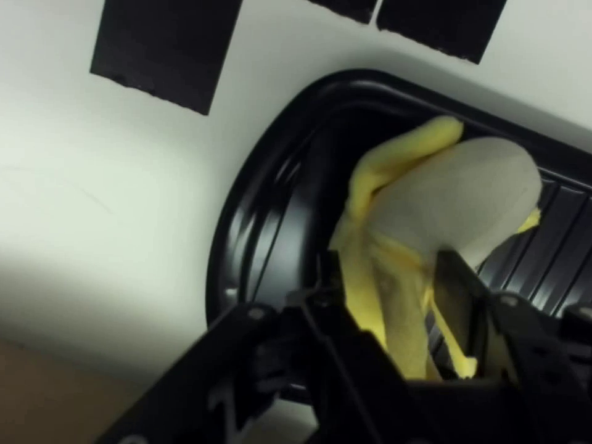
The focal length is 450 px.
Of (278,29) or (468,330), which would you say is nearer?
(468,330)

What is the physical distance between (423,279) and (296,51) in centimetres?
10.8

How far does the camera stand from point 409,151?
172 millimetres

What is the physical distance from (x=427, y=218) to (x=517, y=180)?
34 mm

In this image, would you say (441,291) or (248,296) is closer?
(441,291)

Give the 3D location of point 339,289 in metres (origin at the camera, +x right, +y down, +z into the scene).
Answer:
(0.013, 0.020, 0.135)

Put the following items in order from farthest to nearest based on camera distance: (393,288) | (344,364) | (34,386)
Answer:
(34,386) → (393,288) → (344,364)

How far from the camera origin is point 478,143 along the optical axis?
167 millimetres

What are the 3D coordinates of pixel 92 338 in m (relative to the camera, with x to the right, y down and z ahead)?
(-0.106, 0.060, 0.236)

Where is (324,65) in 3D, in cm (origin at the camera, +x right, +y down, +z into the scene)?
(1.2, -6.7, 19.5)

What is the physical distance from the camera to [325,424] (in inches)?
3.43

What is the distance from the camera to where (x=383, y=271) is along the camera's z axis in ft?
0.55

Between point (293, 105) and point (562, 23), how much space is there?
0.12 m

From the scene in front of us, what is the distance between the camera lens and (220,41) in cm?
18.9

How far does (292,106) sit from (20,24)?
11.5 cm

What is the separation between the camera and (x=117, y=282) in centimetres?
22.6

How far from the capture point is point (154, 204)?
213 millimetres

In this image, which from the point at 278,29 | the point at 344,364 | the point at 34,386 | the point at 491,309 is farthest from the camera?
the point at 34,386

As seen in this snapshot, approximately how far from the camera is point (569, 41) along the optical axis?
0.20m

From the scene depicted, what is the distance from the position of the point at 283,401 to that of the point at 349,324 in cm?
16.7

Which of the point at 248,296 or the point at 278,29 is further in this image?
the point at 248,296

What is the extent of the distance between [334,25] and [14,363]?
214mm

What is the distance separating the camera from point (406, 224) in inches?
6.55
